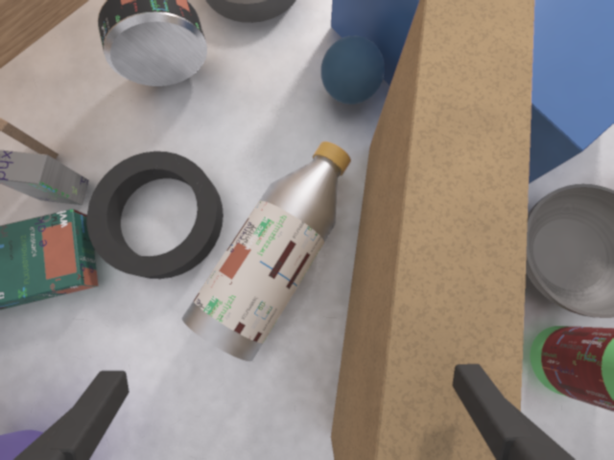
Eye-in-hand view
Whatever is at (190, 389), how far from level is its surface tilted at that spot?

0°

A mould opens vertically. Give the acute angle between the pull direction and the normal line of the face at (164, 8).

30°

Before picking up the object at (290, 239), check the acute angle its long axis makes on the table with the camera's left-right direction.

59°

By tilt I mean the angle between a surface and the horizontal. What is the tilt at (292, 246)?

28°

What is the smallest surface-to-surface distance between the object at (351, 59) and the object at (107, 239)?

13.1 cm

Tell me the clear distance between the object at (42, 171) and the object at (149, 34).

9.3 cm

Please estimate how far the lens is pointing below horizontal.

77°

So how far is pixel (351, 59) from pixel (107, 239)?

24.9 cm

